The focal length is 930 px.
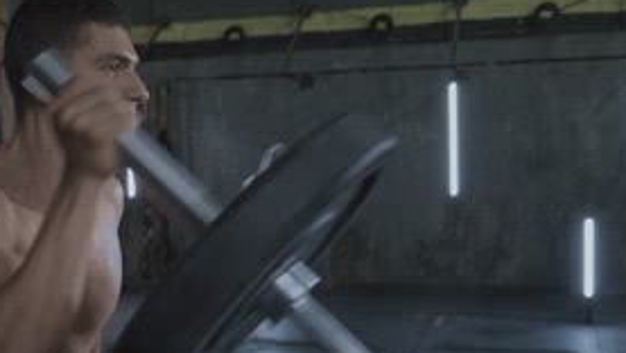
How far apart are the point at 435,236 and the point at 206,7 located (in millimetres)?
3794

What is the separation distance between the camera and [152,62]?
1121 centimetres

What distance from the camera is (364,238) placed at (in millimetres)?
10758

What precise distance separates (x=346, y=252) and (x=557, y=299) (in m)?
2.35

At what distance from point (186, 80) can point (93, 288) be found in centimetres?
967

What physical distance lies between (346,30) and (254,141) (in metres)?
1.64

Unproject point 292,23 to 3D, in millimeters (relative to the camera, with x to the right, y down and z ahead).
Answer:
(-254, -1754, 10835)

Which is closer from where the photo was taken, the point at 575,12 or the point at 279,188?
the point at 279,188

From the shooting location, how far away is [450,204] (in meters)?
10.6

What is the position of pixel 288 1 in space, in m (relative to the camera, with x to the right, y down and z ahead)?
(-0.31, -2.03, 10.92)

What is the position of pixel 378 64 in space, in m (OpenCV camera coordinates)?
(0.70, -1.25, 10.65)

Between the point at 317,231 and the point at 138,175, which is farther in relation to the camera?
the point at 317,231

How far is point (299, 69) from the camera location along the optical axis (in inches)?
426

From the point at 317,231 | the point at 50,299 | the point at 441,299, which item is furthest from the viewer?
the point at 441,299

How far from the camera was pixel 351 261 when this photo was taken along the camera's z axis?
10795 millimetres

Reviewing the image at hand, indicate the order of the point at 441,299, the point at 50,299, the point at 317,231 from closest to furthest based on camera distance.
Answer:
the point at 50,299
the point at 317,231
the point at 441,299

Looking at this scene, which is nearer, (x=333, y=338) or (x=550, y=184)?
(x=333, y=338)

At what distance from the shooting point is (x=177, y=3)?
11243 mm

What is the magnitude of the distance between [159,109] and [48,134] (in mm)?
9588

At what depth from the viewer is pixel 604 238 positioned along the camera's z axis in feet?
30.1

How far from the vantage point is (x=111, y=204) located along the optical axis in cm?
180

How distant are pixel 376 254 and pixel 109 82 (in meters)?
9.84

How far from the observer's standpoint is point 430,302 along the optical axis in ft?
31.0
